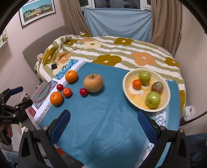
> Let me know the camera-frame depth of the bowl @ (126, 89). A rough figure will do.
28 cm.
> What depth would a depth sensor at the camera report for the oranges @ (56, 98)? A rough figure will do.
27 cm.
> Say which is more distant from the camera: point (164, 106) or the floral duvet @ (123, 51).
The floral duvet @ (123, 51).
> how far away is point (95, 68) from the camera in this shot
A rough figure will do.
41 cm.
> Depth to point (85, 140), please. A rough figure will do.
21 cm.
